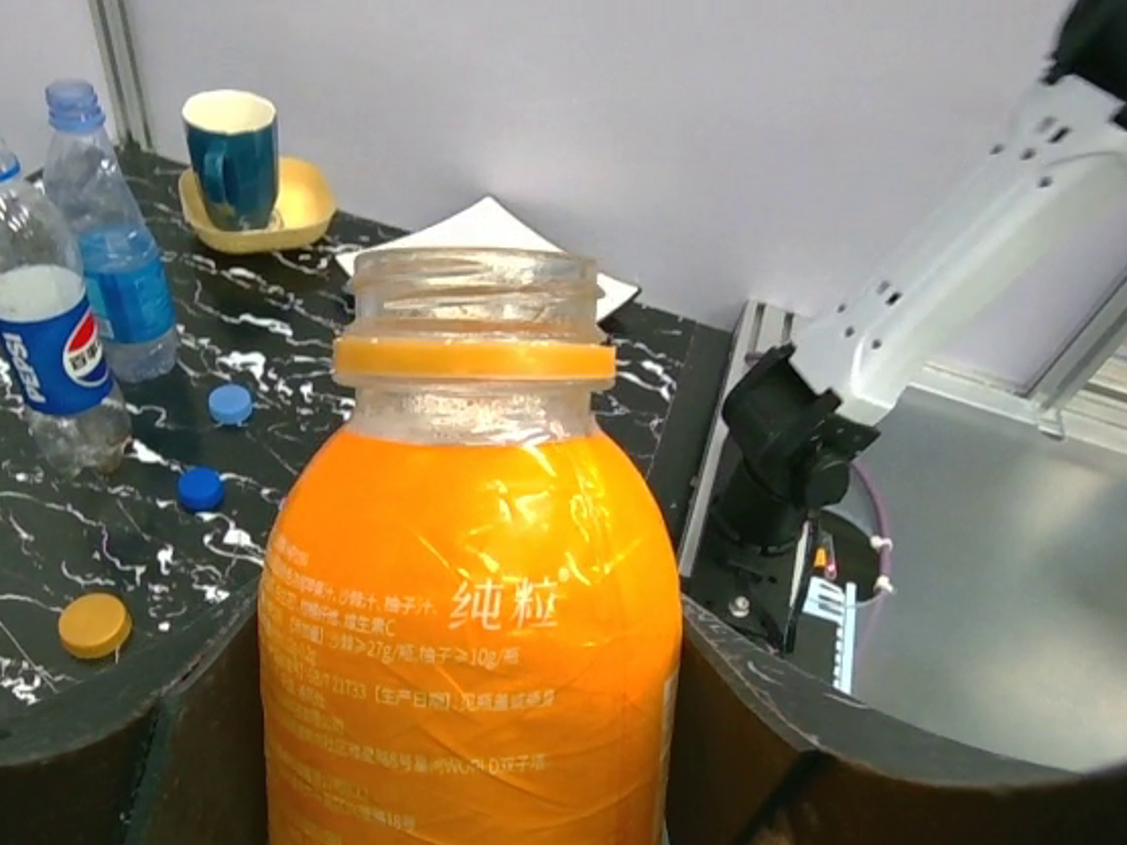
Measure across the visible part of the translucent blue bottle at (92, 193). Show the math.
Physical size ≈ 21.9 cm
Edges: (51, 84), (160, 375)
Size in the image = √((160 − 51)² + (375 − 84)²) = 311 px
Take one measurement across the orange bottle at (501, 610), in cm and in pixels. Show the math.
Physical size ≈ 5.8 cm
Edges: (258, 610), (681, 610)
Size in the image = 681 − 258 = 423 px
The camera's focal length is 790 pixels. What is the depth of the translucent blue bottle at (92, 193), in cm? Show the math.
Depth = focal length × physical size / size in the image = 790 × 21.9 / 311 = 55.6 cm
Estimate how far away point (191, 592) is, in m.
0.518
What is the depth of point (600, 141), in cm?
76.6
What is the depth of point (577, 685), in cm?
9.8
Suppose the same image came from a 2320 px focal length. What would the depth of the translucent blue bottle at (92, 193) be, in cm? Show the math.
Depth = focal length × physical size / size in the image = 2320 × 21.9 / 311 = 163.4 cm
